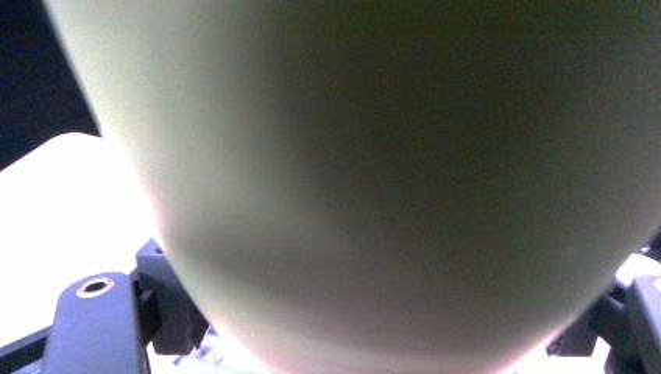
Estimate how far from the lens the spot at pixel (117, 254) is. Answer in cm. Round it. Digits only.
36
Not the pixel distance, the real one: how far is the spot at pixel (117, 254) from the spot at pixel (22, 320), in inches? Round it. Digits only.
4
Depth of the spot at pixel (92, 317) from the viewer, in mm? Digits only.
61
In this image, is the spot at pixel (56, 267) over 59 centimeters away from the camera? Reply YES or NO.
NO
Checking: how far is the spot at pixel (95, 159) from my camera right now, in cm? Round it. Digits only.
48
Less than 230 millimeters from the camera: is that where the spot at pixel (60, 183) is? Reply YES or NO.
NO
